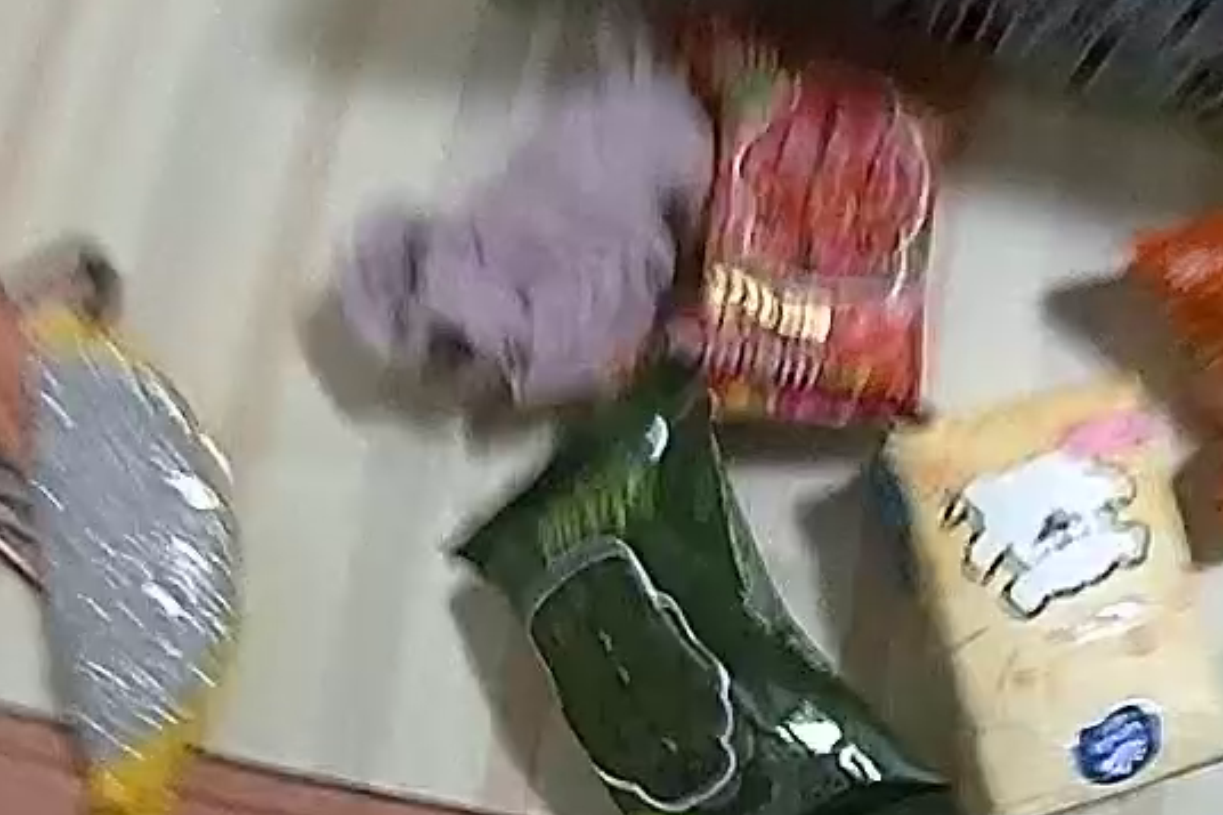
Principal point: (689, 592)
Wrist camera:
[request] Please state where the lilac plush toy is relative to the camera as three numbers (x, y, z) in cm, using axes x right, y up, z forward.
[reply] (-3.9, 7.7, 32.5)
